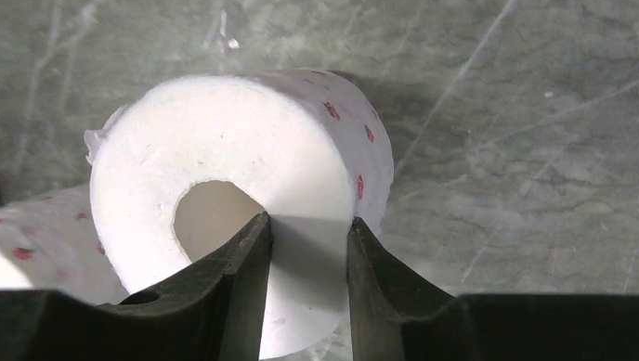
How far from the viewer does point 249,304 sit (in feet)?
0.32

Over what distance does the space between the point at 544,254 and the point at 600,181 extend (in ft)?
0.18

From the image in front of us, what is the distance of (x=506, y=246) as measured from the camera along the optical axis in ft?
0.86

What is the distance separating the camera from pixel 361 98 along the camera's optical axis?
0.23 m

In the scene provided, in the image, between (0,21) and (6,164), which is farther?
(6,164)

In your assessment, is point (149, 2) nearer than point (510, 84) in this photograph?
No

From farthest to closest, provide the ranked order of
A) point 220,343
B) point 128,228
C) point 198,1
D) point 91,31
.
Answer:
point 91,31 > point 198,1 > point 128,228 > point 220,343

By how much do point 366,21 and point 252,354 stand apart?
20.9cm

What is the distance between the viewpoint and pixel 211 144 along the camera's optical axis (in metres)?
0.14

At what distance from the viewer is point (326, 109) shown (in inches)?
5.77

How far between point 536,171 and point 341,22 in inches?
5.99

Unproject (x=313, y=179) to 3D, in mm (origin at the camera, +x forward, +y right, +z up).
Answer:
(133, -2, 0)

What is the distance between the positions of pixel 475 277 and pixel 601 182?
9.7cm

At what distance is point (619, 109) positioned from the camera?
0.736 ft

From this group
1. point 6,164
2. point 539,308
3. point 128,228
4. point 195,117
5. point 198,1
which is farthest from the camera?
point 6,164

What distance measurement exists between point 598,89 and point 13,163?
45.3cm

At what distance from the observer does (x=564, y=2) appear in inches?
8.58

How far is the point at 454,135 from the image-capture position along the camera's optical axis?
0.25 metres

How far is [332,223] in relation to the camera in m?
0.14

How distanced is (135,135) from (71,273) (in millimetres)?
157

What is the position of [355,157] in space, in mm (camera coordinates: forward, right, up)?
(145, 13, 8)

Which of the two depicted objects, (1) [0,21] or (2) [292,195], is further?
(1) [0,21]

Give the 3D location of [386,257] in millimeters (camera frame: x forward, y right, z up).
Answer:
(99, 17, -19)
